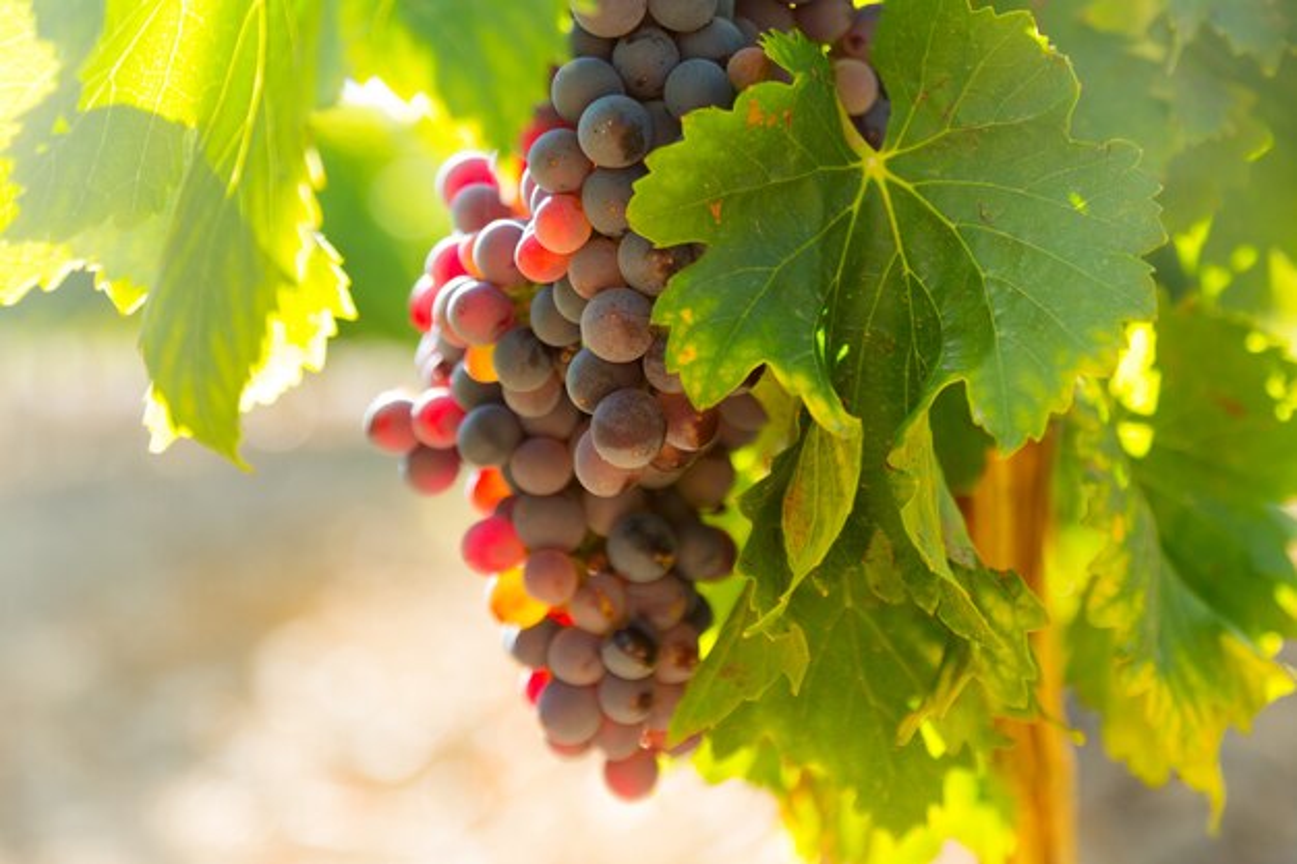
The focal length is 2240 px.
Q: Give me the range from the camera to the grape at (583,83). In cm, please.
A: 49.6 cm
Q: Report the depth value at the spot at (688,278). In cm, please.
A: 47.9 cm
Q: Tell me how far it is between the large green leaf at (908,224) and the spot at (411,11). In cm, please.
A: 12.3 cm
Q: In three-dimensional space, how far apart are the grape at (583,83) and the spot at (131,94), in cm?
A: 10.9 cm
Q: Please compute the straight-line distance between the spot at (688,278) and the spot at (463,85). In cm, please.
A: 6.8 cm
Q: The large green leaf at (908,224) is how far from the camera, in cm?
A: 49.9 cm
